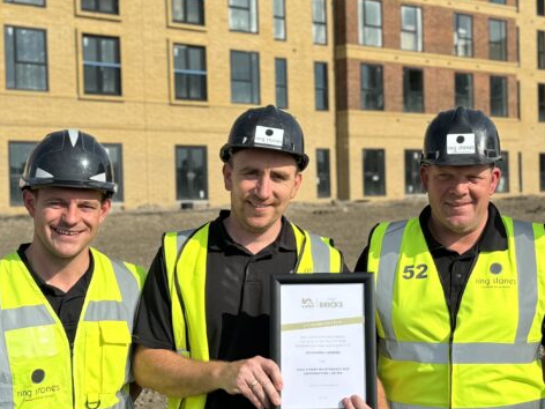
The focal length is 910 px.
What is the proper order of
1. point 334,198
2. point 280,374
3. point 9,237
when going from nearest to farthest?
1. point 280,374
2. point 9,237
3. point 334,198

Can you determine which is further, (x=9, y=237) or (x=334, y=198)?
(x=334, y=198)

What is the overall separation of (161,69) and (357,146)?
1068cm

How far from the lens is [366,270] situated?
11.7 ft

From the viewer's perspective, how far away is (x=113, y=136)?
1410 inches

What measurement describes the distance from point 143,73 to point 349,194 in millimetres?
11524

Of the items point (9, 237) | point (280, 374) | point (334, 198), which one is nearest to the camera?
point (280, 374)

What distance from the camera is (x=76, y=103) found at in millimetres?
34917

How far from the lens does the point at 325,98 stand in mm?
43176

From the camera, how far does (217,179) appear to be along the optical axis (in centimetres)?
3824

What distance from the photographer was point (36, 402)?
3302 mm

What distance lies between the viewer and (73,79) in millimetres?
34792

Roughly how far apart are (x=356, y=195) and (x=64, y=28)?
15.4 meters

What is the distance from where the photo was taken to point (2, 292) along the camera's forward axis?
3.35m

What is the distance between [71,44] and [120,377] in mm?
32787

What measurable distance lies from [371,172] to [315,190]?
138 inches

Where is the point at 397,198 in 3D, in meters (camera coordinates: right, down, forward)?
(6.13, -0.31, 43.92)

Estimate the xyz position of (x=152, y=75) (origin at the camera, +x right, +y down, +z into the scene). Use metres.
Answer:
(-4.78, -5.18, 36.81)

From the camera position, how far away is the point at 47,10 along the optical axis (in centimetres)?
3417

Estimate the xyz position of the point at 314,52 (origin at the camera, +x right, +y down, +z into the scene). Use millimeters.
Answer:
(1998, -7126, 42445)

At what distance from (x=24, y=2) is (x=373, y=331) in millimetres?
32826

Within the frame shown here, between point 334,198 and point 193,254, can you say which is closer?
point 193,254

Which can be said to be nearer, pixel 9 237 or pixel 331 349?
pixel 331 349
